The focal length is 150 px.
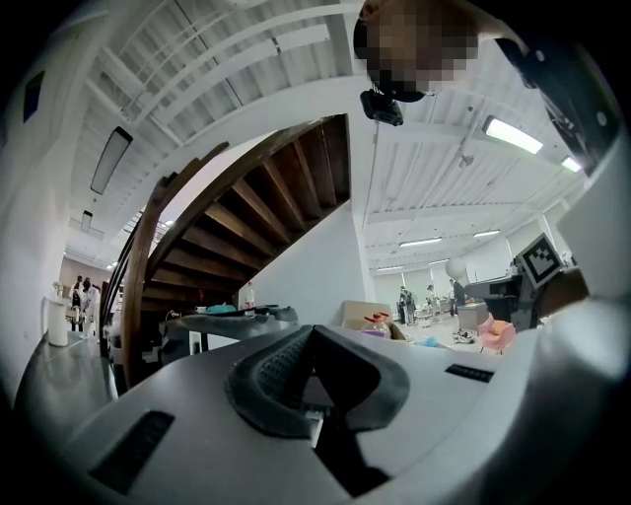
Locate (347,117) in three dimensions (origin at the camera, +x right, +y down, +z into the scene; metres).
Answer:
(0.277, -1.013, 0.870)

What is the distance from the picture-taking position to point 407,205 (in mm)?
2320

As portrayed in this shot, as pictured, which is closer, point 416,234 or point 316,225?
point 316,225

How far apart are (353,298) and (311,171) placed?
1.51 meters

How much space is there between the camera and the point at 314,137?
103.1cm

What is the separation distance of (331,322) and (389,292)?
4685mm

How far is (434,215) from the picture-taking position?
2.31m

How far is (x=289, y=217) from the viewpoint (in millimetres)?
1636

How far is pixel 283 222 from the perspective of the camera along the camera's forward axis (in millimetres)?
1733

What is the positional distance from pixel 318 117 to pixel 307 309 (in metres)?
1.90

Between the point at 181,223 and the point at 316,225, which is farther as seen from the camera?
the point at 316,225

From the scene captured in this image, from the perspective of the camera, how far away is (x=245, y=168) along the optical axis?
0.87 metres

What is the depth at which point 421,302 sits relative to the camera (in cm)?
480.7

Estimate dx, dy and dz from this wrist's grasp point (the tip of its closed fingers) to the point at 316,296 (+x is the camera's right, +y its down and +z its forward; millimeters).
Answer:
(71, 485, 1678)

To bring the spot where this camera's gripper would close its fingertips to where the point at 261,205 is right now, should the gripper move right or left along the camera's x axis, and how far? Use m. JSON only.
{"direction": "left", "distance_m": 0.453}

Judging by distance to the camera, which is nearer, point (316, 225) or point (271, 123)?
point (271, 123)

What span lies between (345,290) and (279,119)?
181.3cm

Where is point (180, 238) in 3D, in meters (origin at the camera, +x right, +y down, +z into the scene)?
(-0.964, -0.109, 0.899)

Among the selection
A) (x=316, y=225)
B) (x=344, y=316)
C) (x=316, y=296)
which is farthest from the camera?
(x=316, y=225)

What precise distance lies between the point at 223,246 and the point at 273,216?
1.941ft

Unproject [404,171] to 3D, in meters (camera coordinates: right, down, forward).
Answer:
(1.213, -1.055, 1.588)

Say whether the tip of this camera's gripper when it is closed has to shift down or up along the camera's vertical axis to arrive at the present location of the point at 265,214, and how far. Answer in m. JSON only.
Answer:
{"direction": "up", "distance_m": 0.420}

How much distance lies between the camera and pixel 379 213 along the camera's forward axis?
2527mm

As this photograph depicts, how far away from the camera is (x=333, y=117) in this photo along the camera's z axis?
94.2cm

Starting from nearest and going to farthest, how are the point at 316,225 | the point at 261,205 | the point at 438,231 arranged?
the point at 261,205 < the point at 316,225 < the point at 438,231

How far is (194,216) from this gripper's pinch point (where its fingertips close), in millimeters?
1159

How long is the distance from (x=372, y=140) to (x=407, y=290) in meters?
5.68
